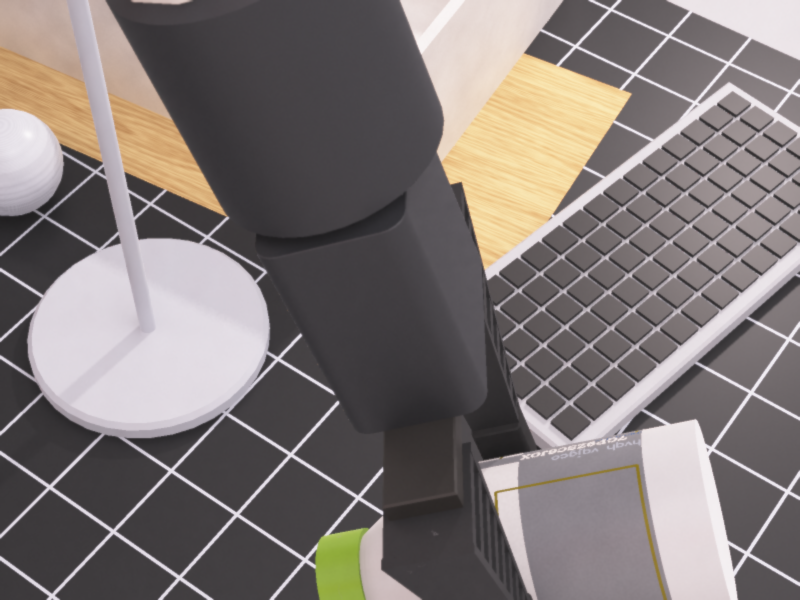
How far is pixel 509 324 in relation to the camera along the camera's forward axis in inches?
35.05

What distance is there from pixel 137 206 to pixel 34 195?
0.225ft

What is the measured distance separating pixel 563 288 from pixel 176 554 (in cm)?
27.9

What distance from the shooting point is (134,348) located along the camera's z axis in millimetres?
883

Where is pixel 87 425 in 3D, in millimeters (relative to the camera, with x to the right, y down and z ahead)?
(-178, 71, 858)

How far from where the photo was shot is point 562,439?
84.5 cm

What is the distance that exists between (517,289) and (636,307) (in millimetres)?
72

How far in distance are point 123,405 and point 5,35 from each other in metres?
0.330

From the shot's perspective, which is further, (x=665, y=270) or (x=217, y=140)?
(x=665, y=270)

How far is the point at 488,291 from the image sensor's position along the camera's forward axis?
0.429m

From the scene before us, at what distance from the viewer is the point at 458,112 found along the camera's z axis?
0.984 m

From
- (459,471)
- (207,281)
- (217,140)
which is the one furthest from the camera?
(207,281)

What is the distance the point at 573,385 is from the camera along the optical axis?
2.833ft

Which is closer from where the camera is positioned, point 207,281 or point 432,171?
point 432,171

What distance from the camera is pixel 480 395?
34.9cm

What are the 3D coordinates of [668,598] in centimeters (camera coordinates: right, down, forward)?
(7.2, 8.0, 40.5)

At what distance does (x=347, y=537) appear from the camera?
1.454 ft
